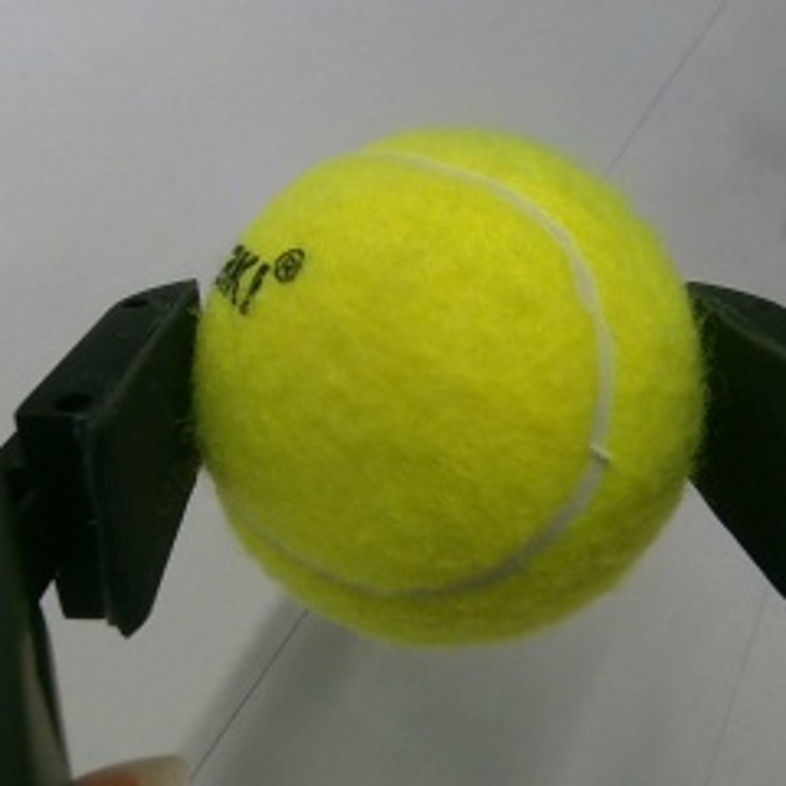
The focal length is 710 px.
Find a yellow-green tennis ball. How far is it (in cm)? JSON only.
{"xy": [447, 358], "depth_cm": 6.2}
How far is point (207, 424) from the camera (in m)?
0.078
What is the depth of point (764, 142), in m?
0.270
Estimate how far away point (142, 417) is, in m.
0.080
